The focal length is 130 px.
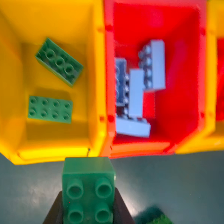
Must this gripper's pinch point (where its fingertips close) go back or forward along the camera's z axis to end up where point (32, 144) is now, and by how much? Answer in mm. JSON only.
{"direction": "forward", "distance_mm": 72}

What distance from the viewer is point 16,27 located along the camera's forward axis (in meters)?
0.145

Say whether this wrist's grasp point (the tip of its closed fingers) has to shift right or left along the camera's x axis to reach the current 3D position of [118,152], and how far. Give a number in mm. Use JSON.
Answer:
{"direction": "right", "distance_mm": 28}

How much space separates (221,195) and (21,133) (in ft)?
1.304

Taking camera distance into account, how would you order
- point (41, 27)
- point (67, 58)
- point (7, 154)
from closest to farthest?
point (7, 154) < point (41, 27) < point (67, 58)

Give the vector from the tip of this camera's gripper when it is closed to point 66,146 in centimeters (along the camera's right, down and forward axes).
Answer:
(-4.2, -1.0, 7.1)

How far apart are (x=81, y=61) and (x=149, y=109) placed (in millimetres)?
142

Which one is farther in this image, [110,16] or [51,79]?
[51,79]

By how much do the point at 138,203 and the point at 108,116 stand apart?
19.3 cm

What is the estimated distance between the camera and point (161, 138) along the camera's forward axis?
0.695 ft

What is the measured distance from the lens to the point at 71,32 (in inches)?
6.78

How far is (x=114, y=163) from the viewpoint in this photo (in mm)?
226

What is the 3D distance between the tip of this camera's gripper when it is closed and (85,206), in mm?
22

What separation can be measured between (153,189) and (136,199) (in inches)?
1.45

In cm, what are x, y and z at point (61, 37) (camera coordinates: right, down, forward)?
(-7.7, -10.4, 18.0)

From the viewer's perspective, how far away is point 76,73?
19.1cm

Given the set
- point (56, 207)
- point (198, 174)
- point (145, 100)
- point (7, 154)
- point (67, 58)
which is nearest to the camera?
point (56, 207)

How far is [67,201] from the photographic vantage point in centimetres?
6.5

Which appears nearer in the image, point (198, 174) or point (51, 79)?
point (51, 79)

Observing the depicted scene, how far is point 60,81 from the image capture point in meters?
0.195

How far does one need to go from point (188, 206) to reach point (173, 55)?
26.6 cm

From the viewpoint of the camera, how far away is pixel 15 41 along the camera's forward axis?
0.153m

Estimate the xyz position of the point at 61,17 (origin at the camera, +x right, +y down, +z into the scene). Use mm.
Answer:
(-62, -107, 146)

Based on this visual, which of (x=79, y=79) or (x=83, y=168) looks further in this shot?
(x=79, y=79)

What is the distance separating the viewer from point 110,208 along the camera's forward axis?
0.238ft

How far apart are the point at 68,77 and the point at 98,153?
0.116 m

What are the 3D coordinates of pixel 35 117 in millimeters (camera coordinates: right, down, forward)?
(-117, 8, 173)
